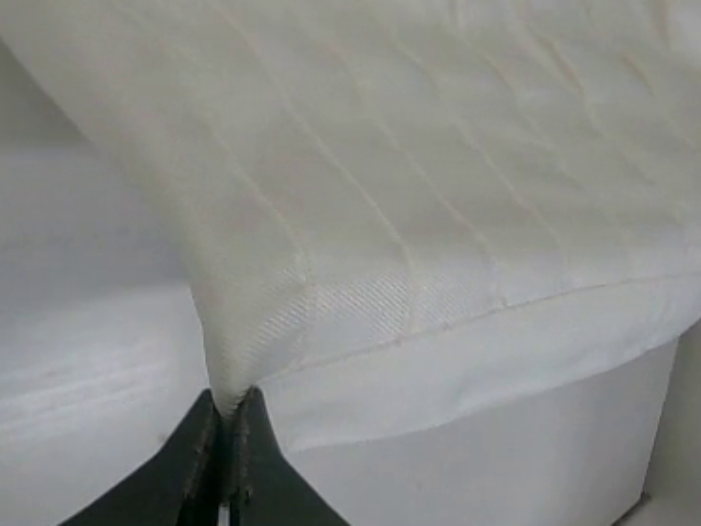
Has the surface at (619, 325) got more than 600 millimeters of space between it and the camera? Yes or no? no
Compute the depth of the surface at (458, 261) in camera coordinates. 199 millimeters
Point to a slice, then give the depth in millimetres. I can't see the slice here.
